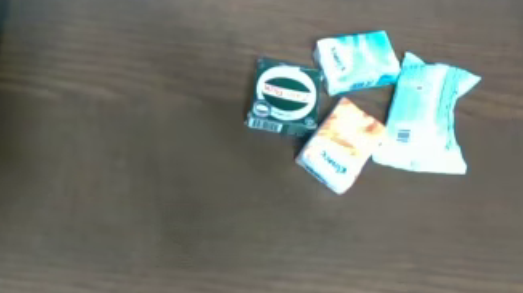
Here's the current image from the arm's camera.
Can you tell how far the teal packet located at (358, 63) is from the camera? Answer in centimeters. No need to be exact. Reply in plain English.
The estimated depth of the teal packet located at (358, 63) from the camera is 49 cm.
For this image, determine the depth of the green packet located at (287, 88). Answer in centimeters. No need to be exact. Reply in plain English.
The camera is separated from the green packet located at (287, 88) by 48 cm.
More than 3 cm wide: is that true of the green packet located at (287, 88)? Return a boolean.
true
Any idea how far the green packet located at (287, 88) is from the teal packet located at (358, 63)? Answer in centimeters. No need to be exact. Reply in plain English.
A straight line from the green packet located at (287, 88) to the teal packet located at (358, 63) would be 7 cm long.
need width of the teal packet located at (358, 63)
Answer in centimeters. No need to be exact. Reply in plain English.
A grasp on the teal packet located at (358, 63) requires a jaw opening of about 5 cm.
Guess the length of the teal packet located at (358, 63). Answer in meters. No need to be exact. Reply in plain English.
Physically, the teal packet located at (358, 63) is about 0.07 m in length.
